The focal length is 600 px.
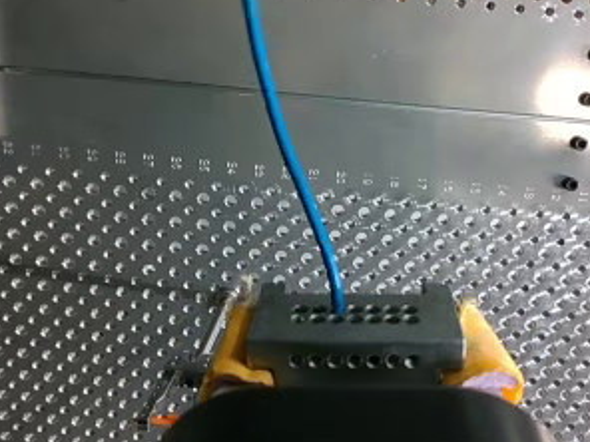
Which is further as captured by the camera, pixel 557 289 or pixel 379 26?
pixel 557 289

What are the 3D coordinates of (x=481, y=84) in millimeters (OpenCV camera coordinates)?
(130, -95, 413)

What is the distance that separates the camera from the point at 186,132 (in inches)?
17.27

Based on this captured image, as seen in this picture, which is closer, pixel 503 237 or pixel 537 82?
pixel 537 82

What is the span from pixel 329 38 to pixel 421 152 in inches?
4.00

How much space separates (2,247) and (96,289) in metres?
0.074

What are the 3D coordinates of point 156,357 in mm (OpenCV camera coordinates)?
(-111, 110, 491)

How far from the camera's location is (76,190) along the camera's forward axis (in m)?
0.456

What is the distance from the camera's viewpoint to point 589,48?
1.316 ft

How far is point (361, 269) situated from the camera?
45.8cm

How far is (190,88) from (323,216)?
0.427 feet

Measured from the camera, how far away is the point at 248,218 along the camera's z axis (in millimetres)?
453

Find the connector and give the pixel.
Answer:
(353, 333)

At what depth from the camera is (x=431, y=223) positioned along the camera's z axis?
44.4 centimetres

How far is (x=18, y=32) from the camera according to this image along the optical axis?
0.429m

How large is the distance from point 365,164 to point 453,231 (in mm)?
85

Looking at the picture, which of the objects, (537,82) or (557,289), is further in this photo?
(557,289)

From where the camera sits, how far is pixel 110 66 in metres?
0.430
